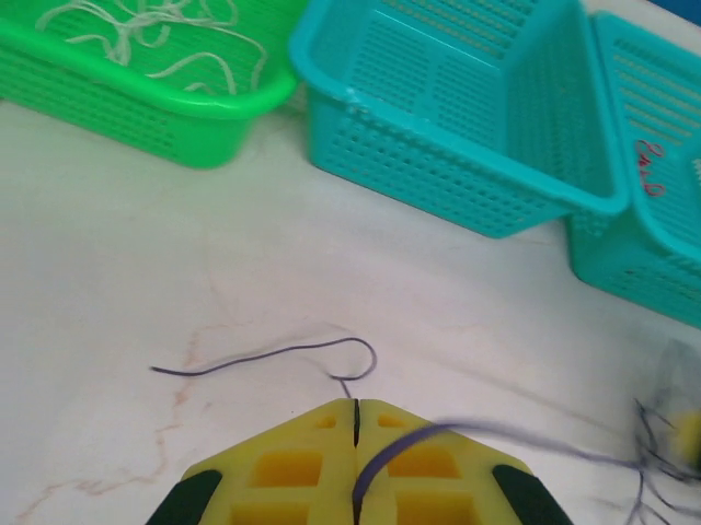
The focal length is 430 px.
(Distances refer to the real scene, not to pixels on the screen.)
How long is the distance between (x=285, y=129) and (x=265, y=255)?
0.130m

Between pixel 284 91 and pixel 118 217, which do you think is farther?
pixel 118 217

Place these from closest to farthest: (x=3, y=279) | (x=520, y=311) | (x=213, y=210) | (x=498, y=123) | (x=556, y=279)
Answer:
(x=3, y=279) < (x=213, y=210) < (x=520, y=311) < (x=556, y=279) < (x=498, y=123)

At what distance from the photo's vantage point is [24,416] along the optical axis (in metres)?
0.220

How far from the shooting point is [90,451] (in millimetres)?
221

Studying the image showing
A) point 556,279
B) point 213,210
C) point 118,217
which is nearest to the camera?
point 118,217

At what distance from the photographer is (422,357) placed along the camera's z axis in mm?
308

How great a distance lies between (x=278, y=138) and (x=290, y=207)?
72 millimetres

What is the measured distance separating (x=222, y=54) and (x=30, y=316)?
0.911 ft

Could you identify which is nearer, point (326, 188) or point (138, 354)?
point (138, 354)

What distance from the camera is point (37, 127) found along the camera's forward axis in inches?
11.99

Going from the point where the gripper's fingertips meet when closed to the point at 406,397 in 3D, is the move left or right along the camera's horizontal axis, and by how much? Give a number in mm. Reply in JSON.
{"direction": "right", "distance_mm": 36}

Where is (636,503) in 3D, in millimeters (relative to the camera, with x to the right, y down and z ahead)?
(203, 172, 302)

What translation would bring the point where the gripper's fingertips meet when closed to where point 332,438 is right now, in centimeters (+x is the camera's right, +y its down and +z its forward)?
(-0.5, -0.5, -2.0)

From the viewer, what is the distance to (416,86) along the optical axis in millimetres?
466

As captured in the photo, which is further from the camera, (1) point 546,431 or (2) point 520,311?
(2) point 520,311

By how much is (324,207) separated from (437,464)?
0.290m

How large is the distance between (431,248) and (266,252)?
13.8 centimetres

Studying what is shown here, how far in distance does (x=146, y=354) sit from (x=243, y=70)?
27.0cm

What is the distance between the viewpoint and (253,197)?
0.332 m

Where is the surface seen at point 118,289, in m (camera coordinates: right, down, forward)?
(-0.145, 0.017, 0.267)

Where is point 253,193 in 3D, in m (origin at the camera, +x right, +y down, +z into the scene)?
(-0.076, -0.053, 0.334)

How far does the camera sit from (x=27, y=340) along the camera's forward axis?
237 mm

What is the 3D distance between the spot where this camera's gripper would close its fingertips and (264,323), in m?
0.200

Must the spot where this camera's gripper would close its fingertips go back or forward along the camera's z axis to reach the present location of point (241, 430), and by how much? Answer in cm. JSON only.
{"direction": "forward", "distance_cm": 15.5}

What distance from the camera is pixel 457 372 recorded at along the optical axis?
1.021 ft

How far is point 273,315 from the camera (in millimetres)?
289
